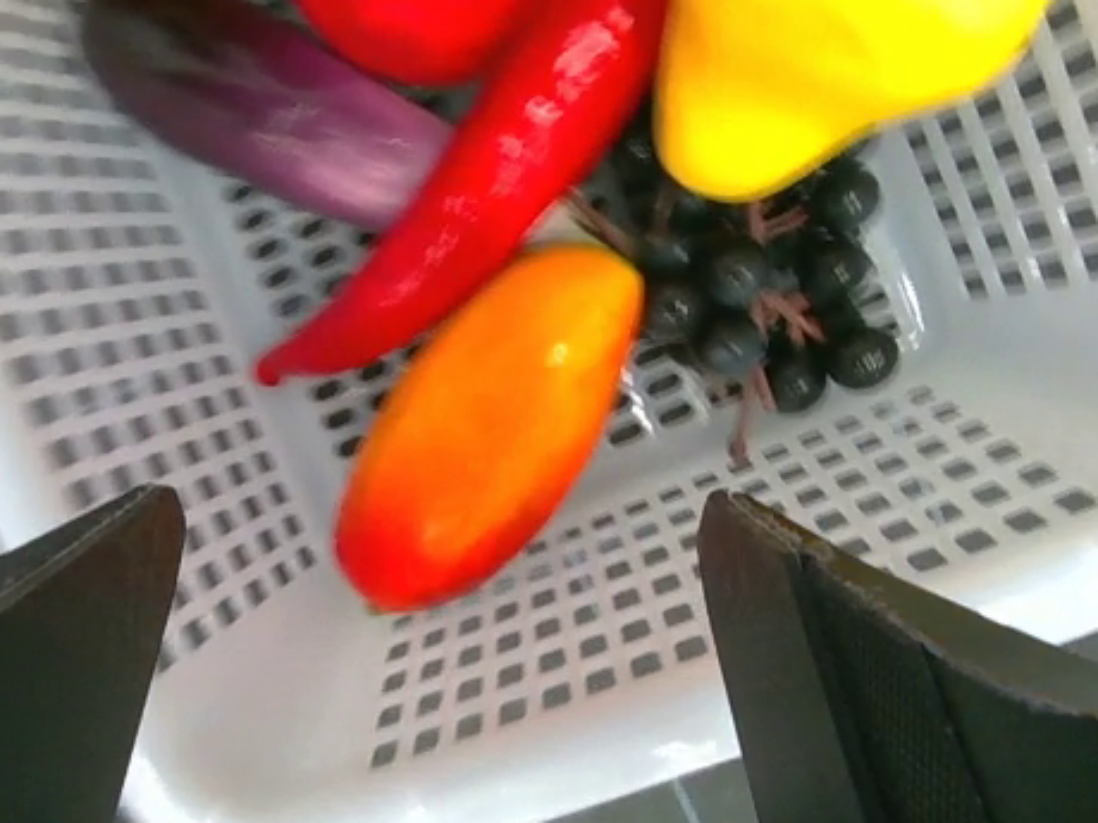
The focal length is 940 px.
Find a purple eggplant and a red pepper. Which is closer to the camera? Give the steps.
Purple eggplant: pixel (235, 84), depth ≈ 24.1 cm
Red pepper: pixel (574, 72), depth ≈ 20.9 cm
Depths: 20.9 < 24.1
Answer: red pepper
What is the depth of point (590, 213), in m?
0.248
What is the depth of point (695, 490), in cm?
26.0
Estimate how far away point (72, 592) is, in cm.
10.8
